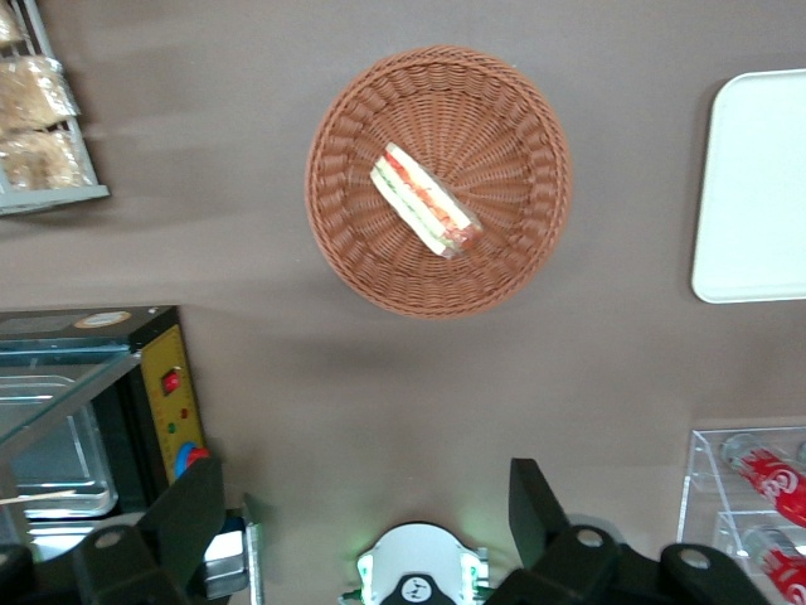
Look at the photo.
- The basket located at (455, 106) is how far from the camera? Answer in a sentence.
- From the look of it, the basket located at (455, 106) is 551 millimeters from the camera.
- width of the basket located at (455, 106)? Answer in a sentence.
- Measured across, the basket located at (455, 106) comes to 289 millimeters.
